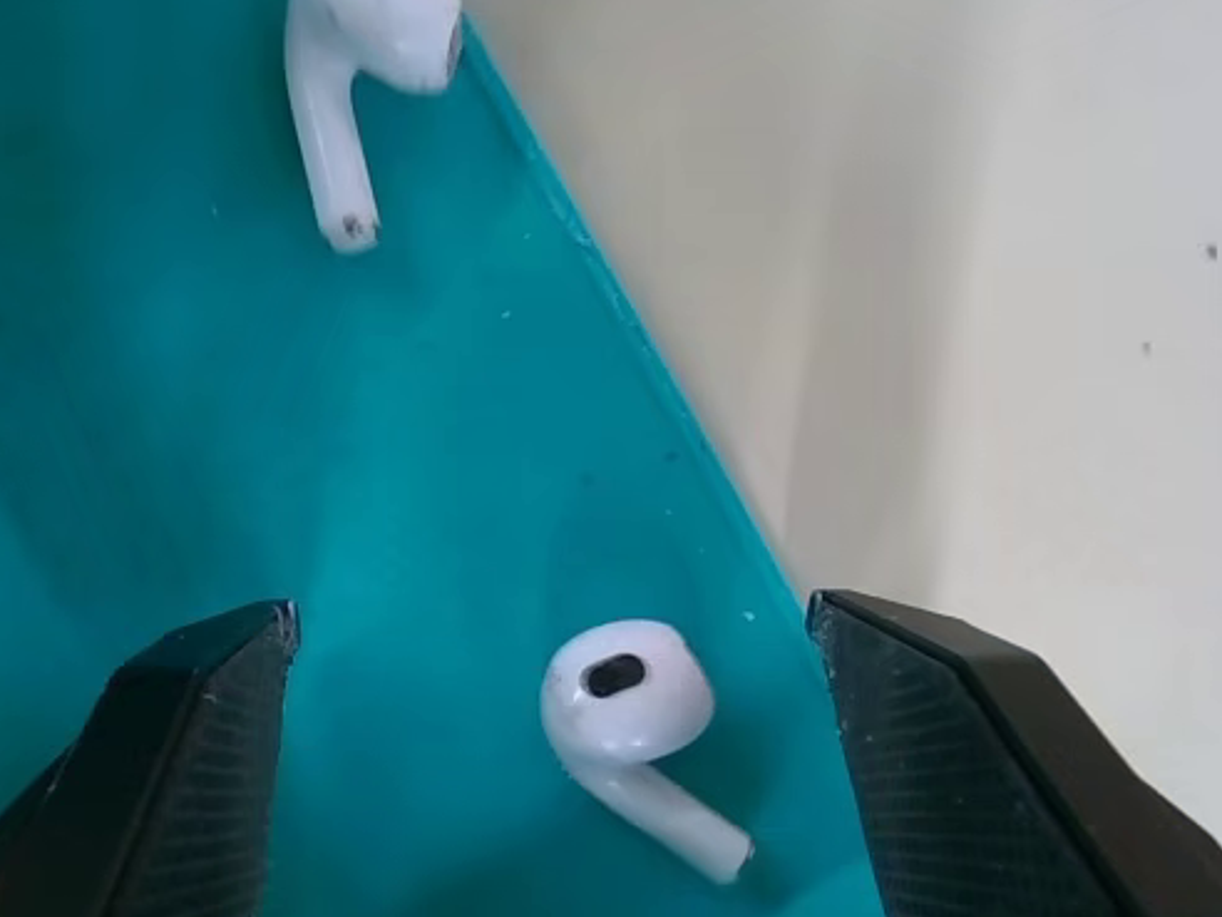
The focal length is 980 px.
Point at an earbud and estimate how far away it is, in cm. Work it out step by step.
Pixel: (627, 709)
Opposite edges: (604, 623), (664, 847)
Size in the image = √((664 - 604)² + (847 - 623)²) = 232 px
Physical size ≈ 2.8 cm
Distance from the camera = focal length × physical size / size in the image = 980 × 2.8 / 232 = 11.8 cm
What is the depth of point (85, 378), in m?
0.12
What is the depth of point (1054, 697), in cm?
7.1
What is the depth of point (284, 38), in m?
0.12
